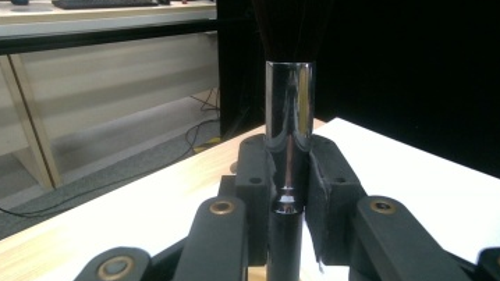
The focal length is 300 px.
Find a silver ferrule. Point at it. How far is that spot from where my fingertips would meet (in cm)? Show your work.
Where the fingertips would meet: at (282, 160), depth ≈ 11.4 cm
Silver ferrule: at (290, 75), depth ≈ 8.2 cm
Forward = object depth - fingertip depth = 8.2 - 11.4 = -3.2 cm
Right of the fingertips ≈ -0.1 cm
Down from the fingertips ≈ -2.5 cm
Distance = √(forward² + right² + down²) = √((-3.2)² + (-0.1)² + (-2.5)²) = 4.1 cm
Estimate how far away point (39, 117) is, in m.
1.17
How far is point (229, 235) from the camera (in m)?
0.06
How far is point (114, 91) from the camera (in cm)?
137.0
